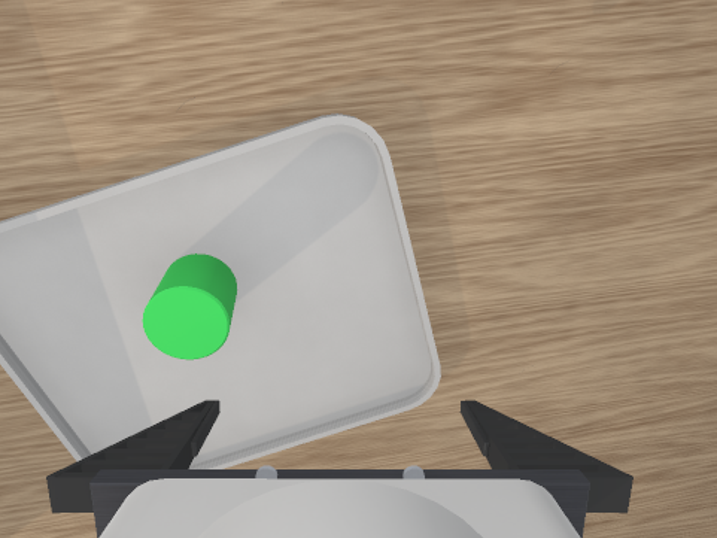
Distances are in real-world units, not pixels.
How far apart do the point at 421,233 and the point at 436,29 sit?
92mm

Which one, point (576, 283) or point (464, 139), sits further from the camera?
point (576, 283)

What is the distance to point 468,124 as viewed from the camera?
0.22 m

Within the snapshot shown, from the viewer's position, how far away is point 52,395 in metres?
0.24

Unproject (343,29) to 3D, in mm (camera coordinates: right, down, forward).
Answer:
(-6, -101, 196)

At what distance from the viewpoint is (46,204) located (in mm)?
203

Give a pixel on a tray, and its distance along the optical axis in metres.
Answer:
(286, 258), 0.228 metres

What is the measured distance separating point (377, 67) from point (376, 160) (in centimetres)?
3.9

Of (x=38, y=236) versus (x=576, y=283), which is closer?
(x=38, y=236)

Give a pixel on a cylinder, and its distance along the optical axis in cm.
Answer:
(191,307), 18.8 cm

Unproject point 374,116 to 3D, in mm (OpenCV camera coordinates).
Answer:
(8, -70, 212)

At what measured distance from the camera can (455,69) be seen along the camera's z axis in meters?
0.21

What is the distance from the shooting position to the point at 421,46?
0.20 meters

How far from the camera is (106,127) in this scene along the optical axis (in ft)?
0.64

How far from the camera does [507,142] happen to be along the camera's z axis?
0.743 ft

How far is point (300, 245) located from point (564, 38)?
0.502 feet

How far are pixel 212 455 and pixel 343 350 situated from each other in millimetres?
106

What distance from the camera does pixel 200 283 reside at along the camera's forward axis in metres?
0.19
